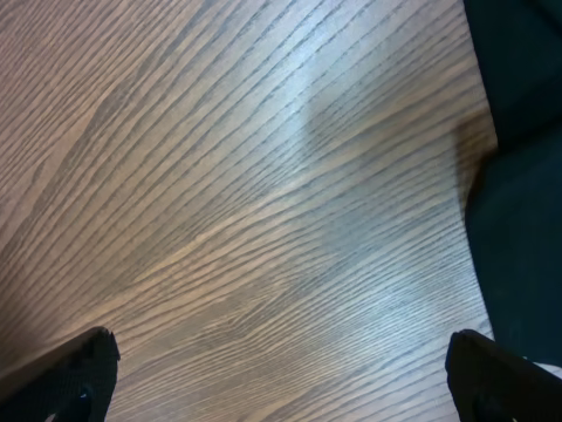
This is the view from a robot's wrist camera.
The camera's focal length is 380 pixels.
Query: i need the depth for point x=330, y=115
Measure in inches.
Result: Around 9 inches.
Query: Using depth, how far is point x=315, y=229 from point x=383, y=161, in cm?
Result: Around 7 centimetres.
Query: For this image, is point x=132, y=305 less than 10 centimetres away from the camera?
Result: No.
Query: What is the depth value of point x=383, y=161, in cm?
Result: Around 24 centimetres.
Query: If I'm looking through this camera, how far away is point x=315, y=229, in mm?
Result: Around 272 millimetres.
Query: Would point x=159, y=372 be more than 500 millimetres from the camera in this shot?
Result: No.
